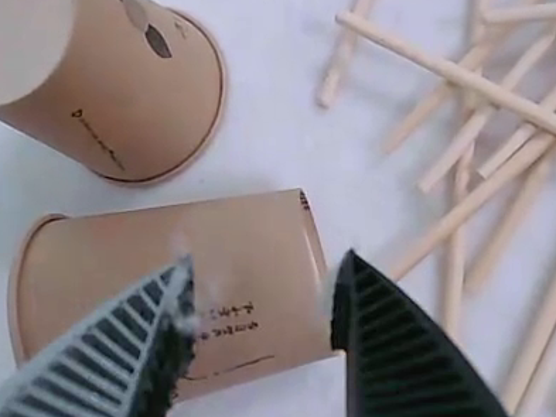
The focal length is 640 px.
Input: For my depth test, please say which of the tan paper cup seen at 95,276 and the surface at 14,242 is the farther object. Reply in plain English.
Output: the surface at 14,242
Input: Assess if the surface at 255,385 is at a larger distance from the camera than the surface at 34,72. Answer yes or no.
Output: Yes.
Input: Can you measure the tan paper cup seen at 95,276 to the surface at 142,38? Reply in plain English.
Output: It's about 69 millimetres.
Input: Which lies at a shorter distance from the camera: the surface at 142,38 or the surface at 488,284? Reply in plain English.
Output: The surface at 142,38, I think.
